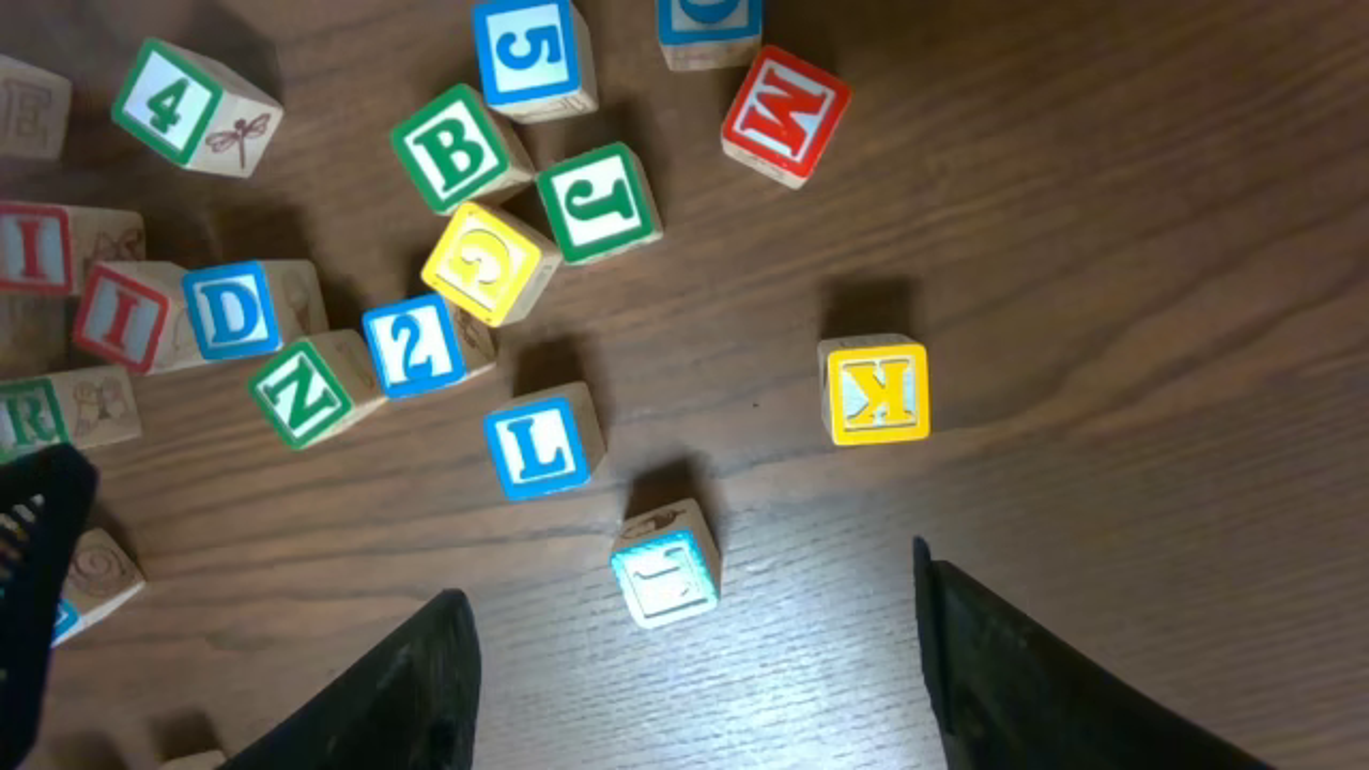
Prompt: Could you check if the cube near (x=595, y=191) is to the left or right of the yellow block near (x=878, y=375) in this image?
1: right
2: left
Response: 2

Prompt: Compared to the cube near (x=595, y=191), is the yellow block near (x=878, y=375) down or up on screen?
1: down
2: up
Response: 1

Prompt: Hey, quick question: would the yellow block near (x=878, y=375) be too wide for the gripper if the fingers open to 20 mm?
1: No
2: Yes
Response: 2

